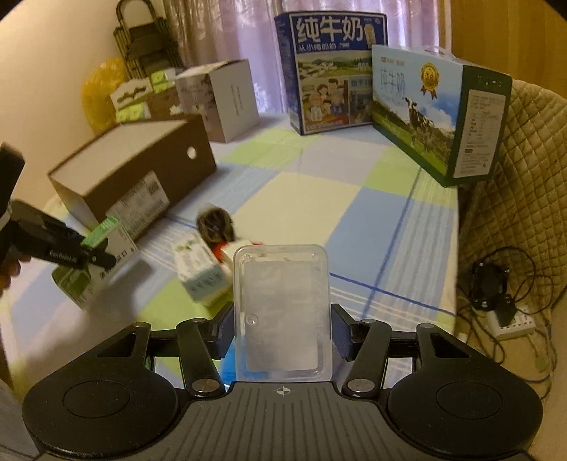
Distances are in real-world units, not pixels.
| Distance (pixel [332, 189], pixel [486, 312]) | 0.509 metres |
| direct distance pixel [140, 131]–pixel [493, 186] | 0.809 metres |
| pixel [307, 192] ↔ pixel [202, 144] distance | 0.210 metres |
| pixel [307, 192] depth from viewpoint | 0.397 metres |
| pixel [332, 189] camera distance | 0.395 metres |
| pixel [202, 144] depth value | 0.433 metres |
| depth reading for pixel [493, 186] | 0.427 metres |
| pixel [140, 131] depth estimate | 0.525 metres |
